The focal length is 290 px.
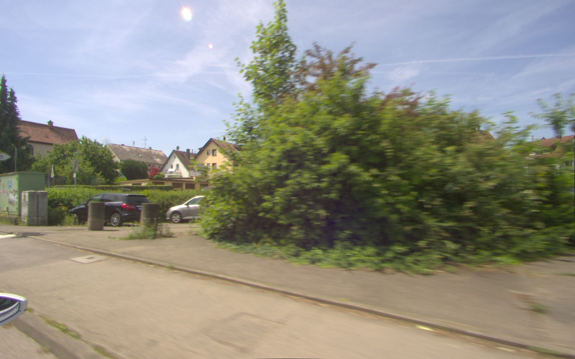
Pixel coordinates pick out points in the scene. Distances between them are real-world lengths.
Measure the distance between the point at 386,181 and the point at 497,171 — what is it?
109 inches

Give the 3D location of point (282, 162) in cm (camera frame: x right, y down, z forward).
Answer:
(-10, -44, 599)

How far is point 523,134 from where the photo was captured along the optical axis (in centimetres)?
640

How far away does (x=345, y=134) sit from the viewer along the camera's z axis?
5.31 metres

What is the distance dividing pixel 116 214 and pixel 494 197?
14278mm

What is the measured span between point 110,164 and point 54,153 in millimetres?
10234

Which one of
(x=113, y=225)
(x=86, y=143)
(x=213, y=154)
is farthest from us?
(x=213, y=154)

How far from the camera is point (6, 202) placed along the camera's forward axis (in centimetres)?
1348

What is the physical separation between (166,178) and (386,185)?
59.4m

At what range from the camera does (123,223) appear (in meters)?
13.4

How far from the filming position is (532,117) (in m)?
8.51

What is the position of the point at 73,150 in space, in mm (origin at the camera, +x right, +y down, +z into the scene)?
(-27570, -4218, 37800)

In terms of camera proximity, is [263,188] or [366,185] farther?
[263,188]

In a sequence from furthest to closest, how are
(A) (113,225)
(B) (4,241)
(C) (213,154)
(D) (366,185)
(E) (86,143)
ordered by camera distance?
(C) (213,154) > (E) (86,143) > (A) (113,225) > (B) (4,241) > (D) (366,185)

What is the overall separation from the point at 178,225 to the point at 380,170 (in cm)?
1162

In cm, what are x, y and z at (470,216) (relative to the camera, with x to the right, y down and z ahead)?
(314, 52, 504)

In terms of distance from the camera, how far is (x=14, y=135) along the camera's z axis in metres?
28.3

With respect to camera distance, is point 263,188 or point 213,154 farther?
point 213,154

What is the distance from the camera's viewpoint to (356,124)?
5.36m

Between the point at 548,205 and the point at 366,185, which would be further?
the point at 548,205

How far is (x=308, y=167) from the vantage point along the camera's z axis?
560 centimetres

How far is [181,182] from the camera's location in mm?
51571

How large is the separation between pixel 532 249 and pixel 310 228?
3899 millimetres
